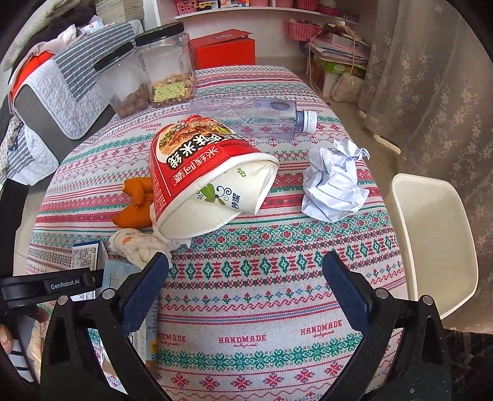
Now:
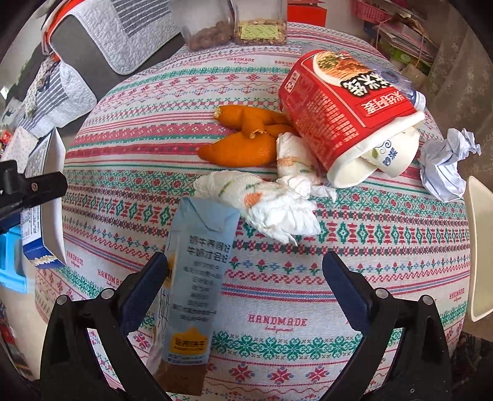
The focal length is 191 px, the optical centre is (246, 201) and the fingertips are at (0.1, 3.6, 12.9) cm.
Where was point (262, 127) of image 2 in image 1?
[140, 198]
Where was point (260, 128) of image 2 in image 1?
[138, 200]
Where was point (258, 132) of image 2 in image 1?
[137, 204]
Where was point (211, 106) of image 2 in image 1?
[124, 178]
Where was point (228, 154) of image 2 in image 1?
[129, 219]
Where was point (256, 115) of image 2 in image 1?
[142, 187]
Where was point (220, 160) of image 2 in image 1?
[125, 225]
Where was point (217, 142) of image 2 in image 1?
[123, 210]
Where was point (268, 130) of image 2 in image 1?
[149, 197]
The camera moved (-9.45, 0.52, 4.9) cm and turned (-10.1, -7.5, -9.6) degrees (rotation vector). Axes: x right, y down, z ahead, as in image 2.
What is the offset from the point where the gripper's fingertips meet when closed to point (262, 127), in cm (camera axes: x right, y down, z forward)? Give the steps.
Same point in image 1: (140, 198)
Lens distortion: too large to triangulate
Estimated depth: about 13.8 cm
Right of the camera: about 1.2 cm
Down from the camera: about -5.7 cm
From the fingertips = (right, down, depth) - fingertips = (1.2, -5.7, 13.8) - (0.1, 3.6, 12.9) = (1.1, -9.3, 0.9) cm
Between the fingers? no
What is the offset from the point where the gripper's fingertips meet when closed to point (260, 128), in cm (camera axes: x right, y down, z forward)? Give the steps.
Same point in image 1: (138, 200)
Lens distortion: too large to triangulate
Estimated depth: about 13.7 cm
Right of the camera: about 1.0 cm
Down from the camera: about -5.6 cm
From the fingertips = (right, down, depth) - fingertips = (1.0, -5.6, 13.7) - (0.1, 3.6, 12.9) = (0.9, -9.2, 0.8) cm
Between the fingers? no
